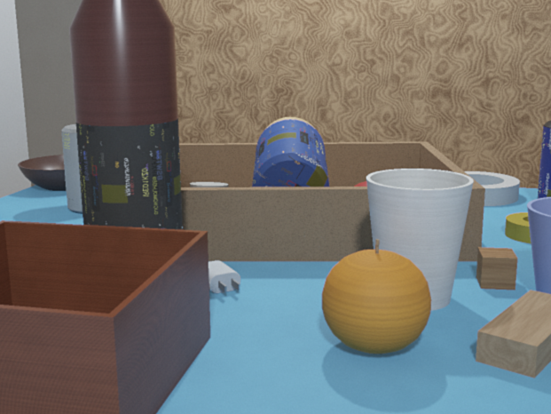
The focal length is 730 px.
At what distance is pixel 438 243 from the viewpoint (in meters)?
0.589

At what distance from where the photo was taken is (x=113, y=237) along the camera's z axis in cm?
55.1

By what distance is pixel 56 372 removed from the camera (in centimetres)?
39.4

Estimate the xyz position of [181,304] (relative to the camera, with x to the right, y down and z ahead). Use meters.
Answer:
(-0.063, 0.065, 0.487)

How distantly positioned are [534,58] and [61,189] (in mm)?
809

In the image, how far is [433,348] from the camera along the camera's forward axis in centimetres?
53.9

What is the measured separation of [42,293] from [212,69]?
88.4 cm

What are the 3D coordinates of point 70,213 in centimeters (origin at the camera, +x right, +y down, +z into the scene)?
(-26.7, 0.9, 93.7)

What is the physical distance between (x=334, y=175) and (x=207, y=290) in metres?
0.497

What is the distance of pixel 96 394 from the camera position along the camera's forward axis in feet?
1.286

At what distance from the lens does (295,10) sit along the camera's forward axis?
1328 mm

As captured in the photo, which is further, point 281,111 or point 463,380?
point 281,111

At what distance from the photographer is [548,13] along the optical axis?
4.023 feet

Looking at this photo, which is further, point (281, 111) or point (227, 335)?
point (281, 111)

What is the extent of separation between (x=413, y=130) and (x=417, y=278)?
33.49 inches

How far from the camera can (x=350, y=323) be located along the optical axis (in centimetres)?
50.2
